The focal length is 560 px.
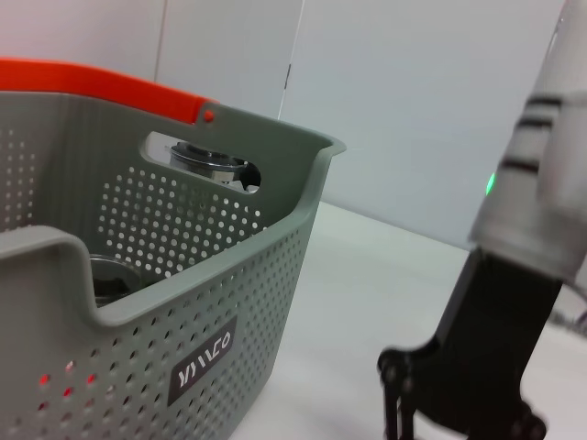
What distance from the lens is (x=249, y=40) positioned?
78.4 centimetres

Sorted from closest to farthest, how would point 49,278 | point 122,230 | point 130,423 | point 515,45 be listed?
point 49,278
point 130,423
point 122,230
point 515,45

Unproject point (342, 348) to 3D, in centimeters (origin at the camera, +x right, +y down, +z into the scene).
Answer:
(5.0, 11.4, 50.6)

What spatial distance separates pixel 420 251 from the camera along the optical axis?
2.688 ft

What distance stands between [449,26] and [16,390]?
0.81m

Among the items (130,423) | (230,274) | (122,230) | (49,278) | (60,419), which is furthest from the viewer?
(122,230)

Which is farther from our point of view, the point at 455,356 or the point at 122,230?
the point at 122,230

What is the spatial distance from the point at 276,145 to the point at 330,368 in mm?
193

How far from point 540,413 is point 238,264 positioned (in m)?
0.36

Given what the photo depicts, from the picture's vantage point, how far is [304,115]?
0.95m

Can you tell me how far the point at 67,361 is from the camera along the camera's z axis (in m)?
0.18

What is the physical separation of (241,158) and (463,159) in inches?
20.67

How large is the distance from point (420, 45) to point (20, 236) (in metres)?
0.81

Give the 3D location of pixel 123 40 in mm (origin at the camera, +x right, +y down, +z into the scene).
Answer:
(-163, -182, 559)

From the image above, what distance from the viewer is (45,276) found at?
5.97 inches

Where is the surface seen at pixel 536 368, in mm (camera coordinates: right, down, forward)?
(244, 143, 555)

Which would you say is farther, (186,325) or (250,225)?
(250,225)

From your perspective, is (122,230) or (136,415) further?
(122,230)

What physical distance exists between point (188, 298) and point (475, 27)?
73.4cm

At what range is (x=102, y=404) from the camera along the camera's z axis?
0.665 feet

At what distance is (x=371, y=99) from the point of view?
0.90 metres

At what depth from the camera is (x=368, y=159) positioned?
0.92 metres

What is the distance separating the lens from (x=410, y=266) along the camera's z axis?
751mm
